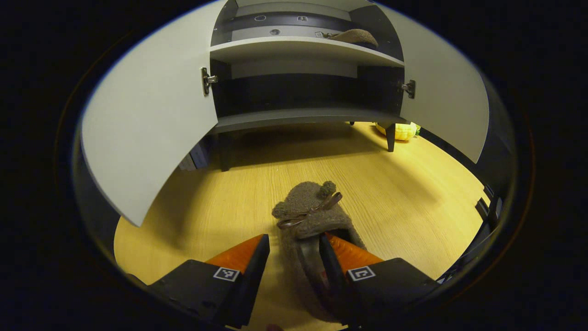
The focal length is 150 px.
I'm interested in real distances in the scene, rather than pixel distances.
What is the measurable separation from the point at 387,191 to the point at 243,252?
28.2 cm

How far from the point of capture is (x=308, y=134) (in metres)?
0.482

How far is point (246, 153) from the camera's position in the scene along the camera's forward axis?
0.397m

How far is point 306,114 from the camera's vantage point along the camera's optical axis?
272 mm

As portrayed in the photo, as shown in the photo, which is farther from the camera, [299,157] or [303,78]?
[303,78]

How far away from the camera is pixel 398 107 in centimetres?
29.0

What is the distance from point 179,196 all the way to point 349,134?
0.555m

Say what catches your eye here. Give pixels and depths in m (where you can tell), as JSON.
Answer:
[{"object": "wooden floor", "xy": [413, 193], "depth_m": 0.236}, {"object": "brown fuzzy shoe", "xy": [308, 208]}]

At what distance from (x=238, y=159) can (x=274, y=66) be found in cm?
36.9

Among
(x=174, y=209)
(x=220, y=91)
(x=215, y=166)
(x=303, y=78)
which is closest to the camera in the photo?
(x=174, y=209)

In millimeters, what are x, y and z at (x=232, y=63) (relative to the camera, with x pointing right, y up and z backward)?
(-198, 381, -330)

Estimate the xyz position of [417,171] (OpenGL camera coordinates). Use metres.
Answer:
(0.336, -0.013, -0.293)

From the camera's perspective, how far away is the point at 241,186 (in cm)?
28.8

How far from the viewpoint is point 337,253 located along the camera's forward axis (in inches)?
3.91

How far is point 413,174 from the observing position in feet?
0.936

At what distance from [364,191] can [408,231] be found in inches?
5.05

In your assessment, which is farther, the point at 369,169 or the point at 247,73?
the point at 247,73

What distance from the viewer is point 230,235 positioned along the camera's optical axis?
0.193 m
